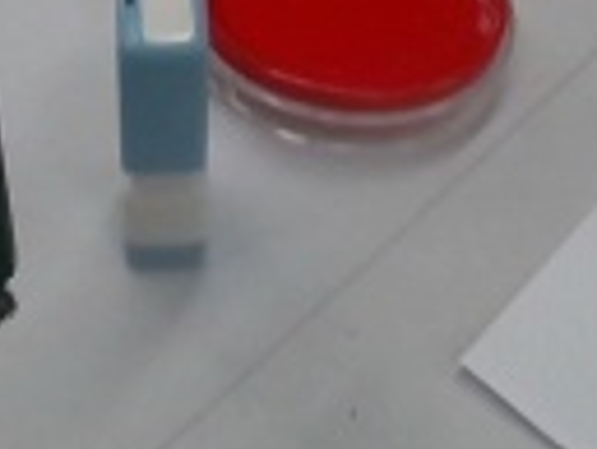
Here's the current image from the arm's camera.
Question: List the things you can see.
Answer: Blue stamp-like object, round red dish, white sheet, dark object at the left edge

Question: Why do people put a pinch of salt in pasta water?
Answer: To give the pasta flavour

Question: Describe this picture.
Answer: A light blue stamp-like object stands beside a round red dish with a clear rim on a pale surface, with the corner of a white sheet at the right and part of a dark object at the left edge.

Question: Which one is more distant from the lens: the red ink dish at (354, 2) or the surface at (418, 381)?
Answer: the red ink dish at (354, 2)

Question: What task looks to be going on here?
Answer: Possibly stamping paper with ink

